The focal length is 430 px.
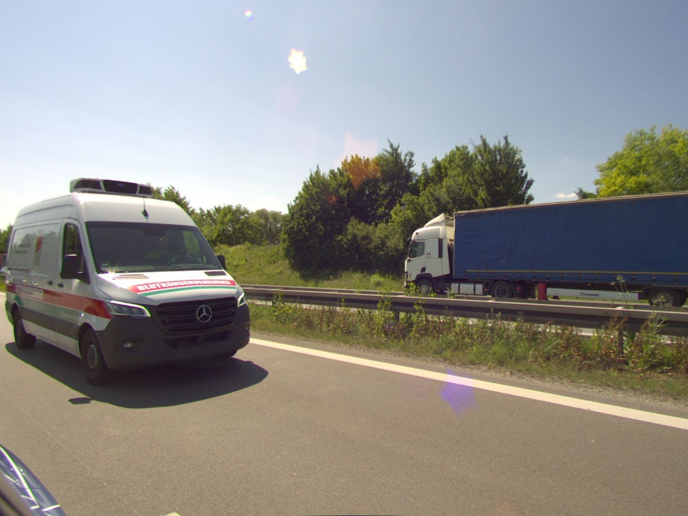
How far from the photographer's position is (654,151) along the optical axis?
26.1 m

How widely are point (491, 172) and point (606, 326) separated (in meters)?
26.8

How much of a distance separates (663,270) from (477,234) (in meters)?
6.90

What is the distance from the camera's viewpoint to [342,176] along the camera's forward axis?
162ft

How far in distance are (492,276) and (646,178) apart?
17.6 metres

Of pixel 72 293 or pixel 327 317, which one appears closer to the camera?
pixel 72 293

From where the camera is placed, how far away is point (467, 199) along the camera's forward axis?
31.5 m

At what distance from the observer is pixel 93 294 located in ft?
23.5

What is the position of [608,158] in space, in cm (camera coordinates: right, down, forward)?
(2111, -769, 3360)

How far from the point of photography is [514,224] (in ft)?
58.2

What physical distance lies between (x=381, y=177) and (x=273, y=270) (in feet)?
49.7

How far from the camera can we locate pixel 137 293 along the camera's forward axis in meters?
7.59

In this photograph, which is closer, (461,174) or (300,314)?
(300,314)

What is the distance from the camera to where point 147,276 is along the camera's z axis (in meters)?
8.10

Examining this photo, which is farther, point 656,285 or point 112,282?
point 656,285

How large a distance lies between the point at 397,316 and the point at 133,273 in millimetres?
5311

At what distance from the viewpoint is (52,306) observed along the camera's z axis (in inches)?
271

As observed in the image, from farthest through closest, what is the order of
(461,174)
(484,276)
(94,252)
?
(461,174)
(484,276)
(94,252)

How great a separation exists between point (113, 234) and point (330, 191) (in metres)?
35.7

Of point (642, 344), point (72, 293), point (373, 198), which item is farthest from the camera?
point (373, 198)

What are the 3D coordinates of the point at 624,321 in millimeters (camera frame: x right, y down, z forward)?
(3698, 814, 5544)

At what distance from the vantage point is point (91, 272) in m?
7.58

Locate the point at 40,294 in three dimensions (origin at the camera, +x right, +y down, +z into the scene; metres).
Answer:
(-4.84, 0.57, 7.00)
